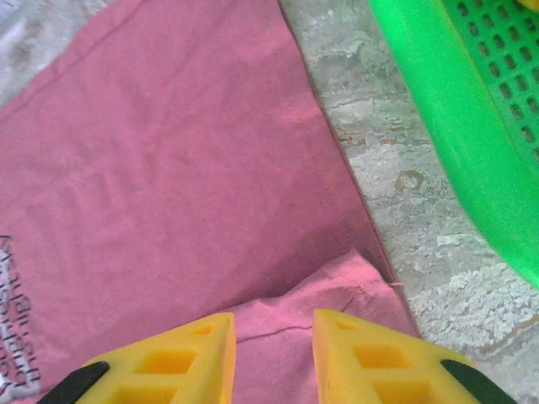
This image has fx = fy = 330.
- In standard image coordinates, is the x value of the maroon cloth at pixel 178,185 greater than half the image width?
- No.
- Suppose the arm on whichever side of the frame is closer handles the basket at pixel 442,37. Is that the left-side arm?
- No.
